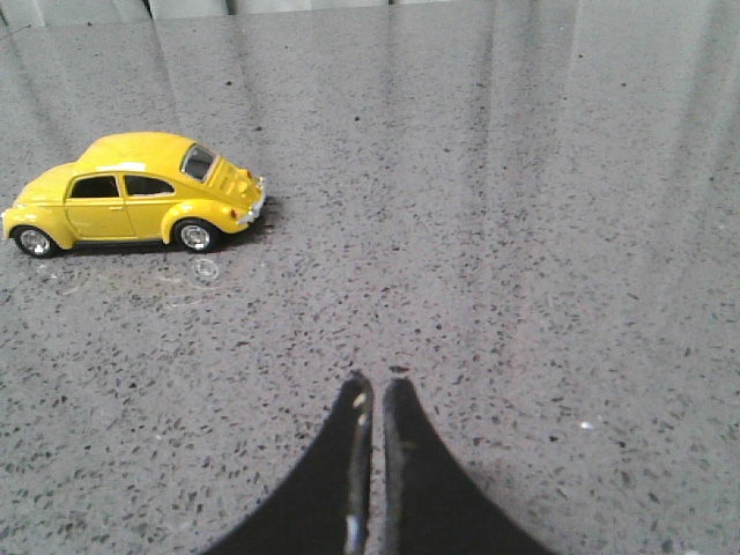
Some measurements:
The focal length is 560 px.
Q1. From the fingertips, how far forward (along the gripper axis) is the yellow beetle at (x=133, y=192)?
A1. 12.8 centimeters.

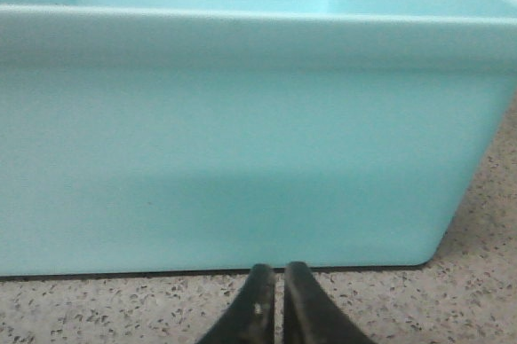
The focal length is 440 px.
Q2. From the fingertips, how far forward (along the gripper axis) is the blue box at (x=251, y=129)?
A2. 3.5 centimeters.

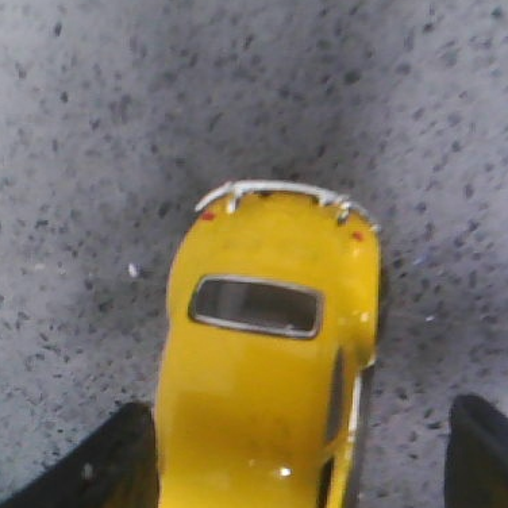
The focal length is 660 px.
Q3. From the fingertips, how far forward (along the gripper axis) is the beetle at (x=268, y=412)?
A3. 0.6 centimeters.

